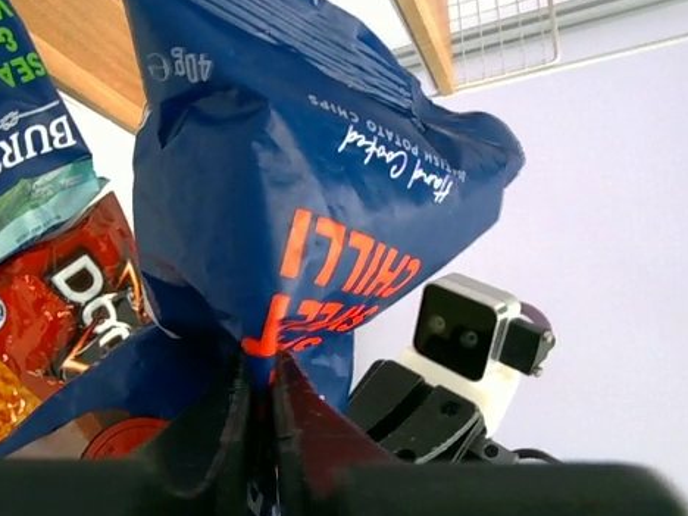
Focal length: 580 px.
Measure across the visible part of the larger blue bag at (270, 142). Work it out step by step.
Actual size: about 7.9 cm
Edge pixels: (156, 315), (353, 19)
Size in the image = sqrt((353 - 156)^2 + (315 - 19)^2) = 356 px
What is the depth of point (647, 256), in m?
0.719
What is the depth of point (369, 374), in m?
0.274
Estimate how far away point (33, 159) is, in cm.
33.4
